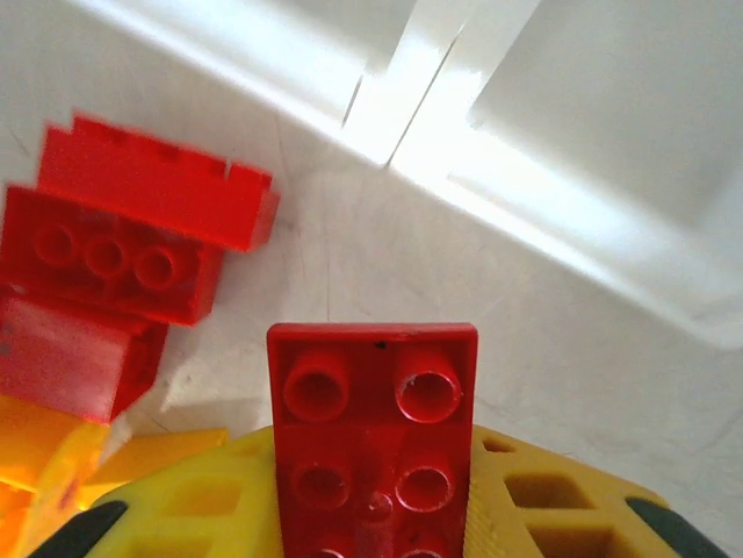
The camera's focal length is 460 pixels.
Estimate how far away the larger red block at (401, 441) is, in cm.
6.8
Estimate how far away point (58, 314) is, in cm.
13.3
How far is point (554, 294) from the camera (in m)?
0.168
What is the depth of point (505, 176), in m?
0.118
